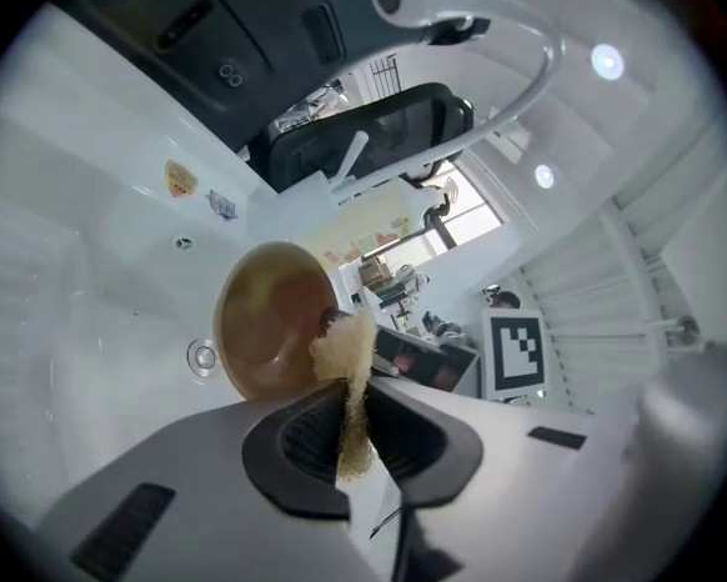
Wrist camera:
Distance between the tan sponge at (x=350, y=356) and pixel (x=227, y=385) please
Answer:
9.5 inches
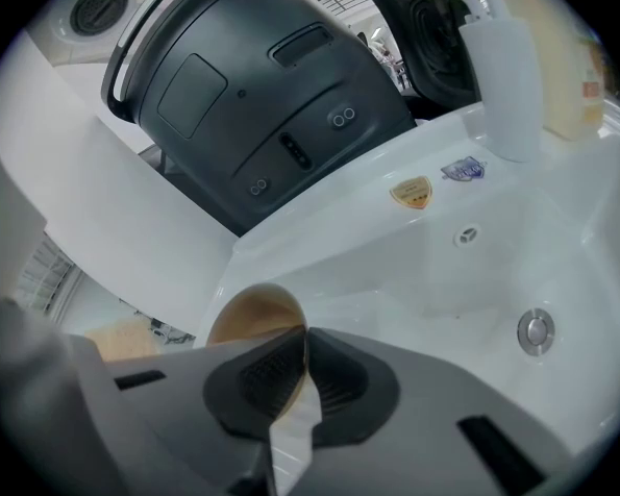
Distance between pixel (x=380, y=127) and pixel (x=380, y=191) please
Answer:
9.0 inches
